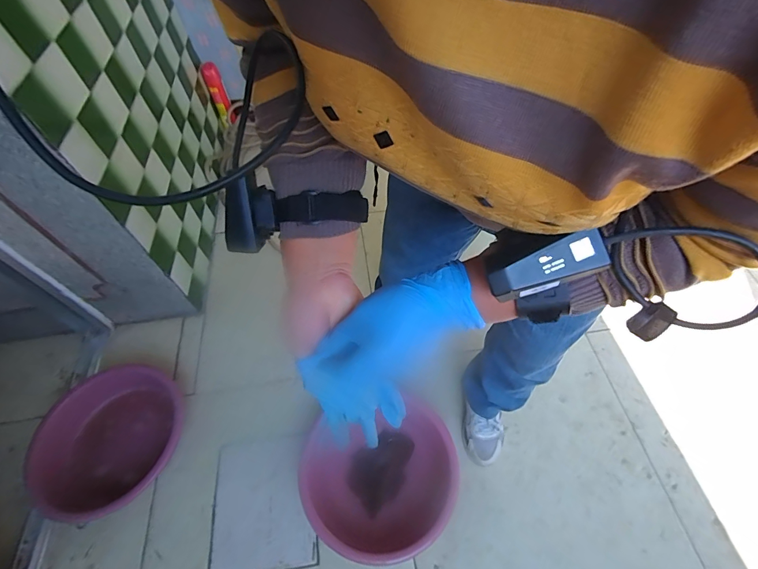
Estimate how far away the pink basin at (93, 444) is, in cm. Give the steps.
Edge pixels: (36, 507), (172, 380)
Physical size ~ 47.2 cm
Size in the image = sqrt((172 - 36)**2 + (507 - 380)**2) = 186 px
Focal length ~ 360 px
Distance from the camera = focal length * physical size / size in the image = 360 * 47.2 / 186 = 91.4 cm
